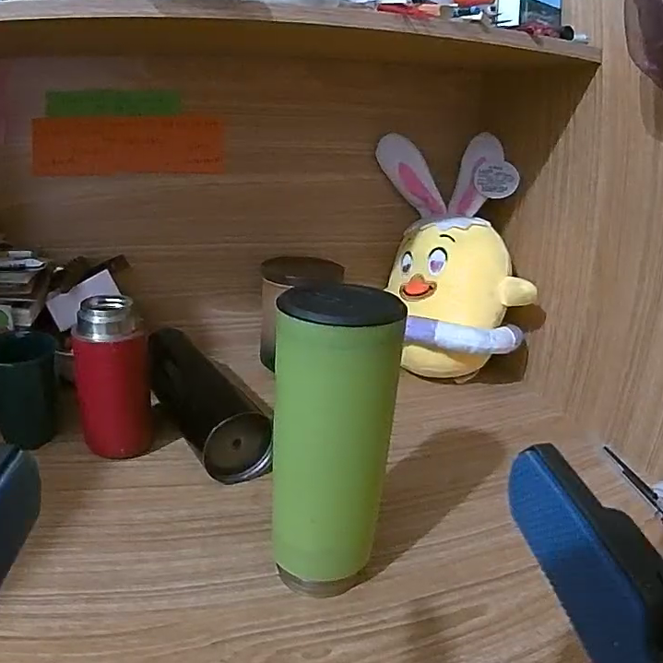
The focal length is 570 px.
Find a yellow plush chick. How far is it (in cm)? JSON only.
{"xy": [452, 269], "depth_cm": 56.6}
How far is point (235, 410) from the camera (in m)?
0.42
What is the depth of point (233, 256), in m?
0.65
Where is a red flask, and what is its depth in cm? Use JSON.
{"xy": [109, 339], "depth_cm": 41.6}
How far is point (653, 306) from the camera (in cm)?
41.4
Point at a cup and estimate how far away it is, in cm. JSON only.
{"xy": [339, 336], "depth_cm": 25.6}
